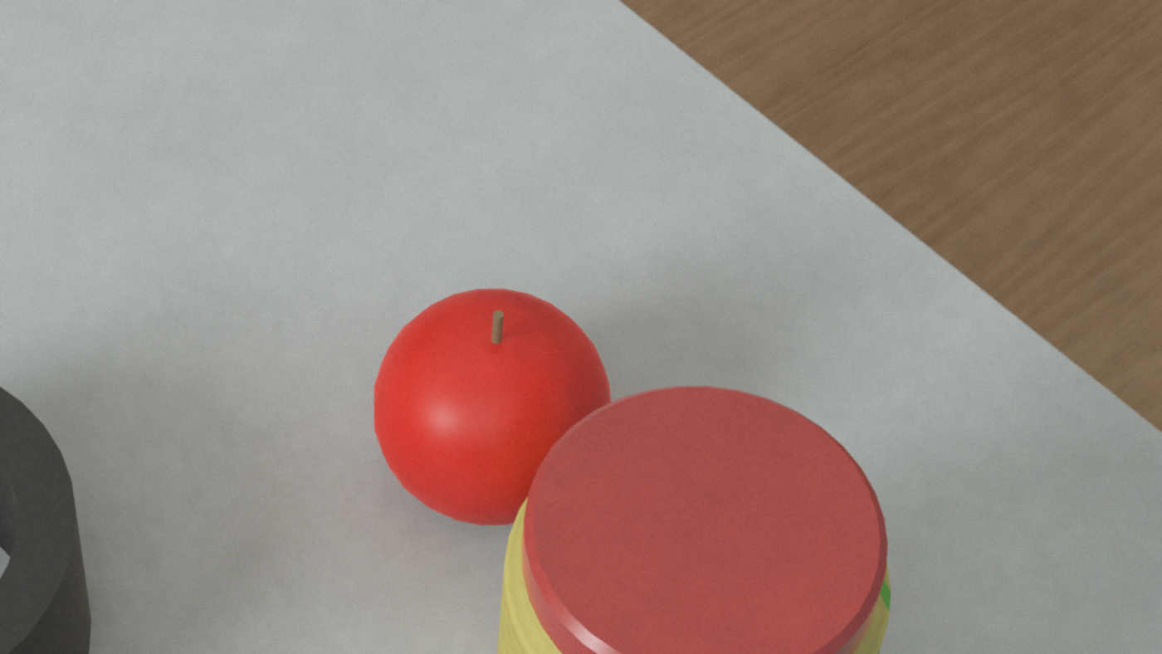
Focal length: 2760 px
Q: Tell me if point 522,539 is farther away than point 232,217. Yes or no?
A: No
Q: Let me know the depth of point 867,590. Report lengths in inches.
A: 23.3 in
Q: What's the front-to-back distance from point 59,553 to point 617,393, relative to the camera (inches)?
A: 3.9 in
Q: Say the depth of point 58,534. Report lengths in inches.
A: 25.3 in
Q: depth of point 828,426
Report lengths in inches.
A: 29.0 in
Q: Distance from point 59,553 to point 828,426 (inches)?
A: 8.3 in
